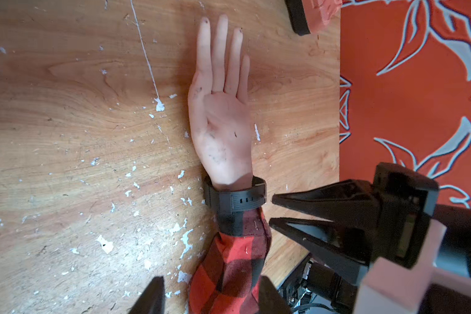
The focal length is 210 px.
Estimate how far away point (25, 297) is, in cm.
16.2
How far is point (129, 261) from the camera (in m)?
0.215
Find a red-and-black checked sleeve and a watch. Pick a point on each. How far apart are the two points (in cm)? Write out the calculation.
Red-and-black checked sleeve: pixel (223, 285), depth ≈ 23.8 cm
Watch: pixel (225, 202), depth ≈ 23.6 cm
Difference across the image ≈ 8.9 cm
Depth difference = 23.8 − 23.6 = 0.2 cm
Distance = √(difference across the image² + depth difference²) = √(8.9² + 0.2²) = 8.9 cm
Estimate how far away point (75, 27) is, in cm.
16.9
